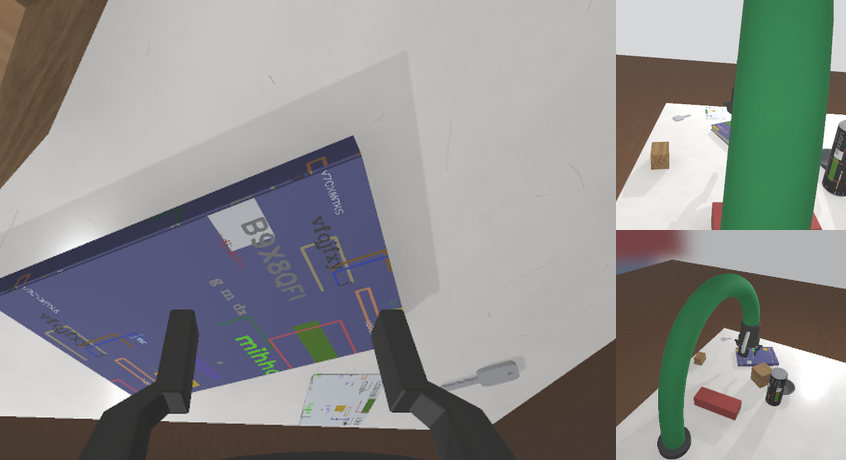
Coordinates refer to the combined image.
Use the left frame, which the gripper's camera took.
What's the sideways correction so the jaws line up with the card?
Right by 5.1 centimetres.
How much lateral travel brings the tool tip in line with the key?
Right by 14.7 centimetres.
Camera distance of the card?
27.6 centimetres.
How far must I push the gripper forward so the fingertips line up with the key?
4.8 centimetres.
